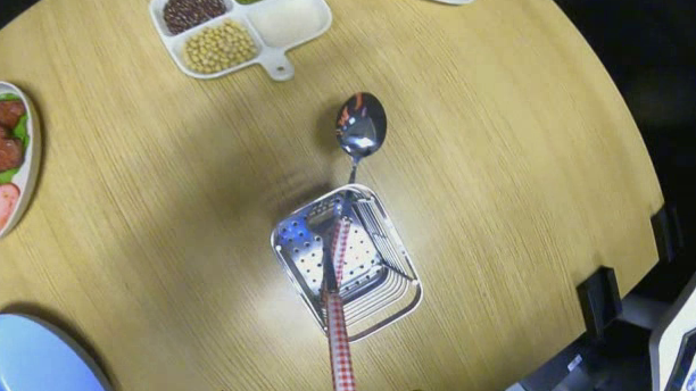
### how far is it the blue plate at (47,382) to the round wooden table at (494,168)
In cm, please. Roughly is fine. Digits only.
55

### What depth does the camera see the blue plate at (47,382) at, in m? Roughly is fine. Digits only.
0.26

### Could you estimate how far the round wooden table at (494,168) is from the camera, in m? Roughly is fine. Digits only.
0.35

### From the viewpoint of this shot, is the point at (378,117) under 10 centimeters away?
nope

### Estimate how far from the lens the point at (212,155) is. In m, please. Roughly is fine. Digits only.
0.31

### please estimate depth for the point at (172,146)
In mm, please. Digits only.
306

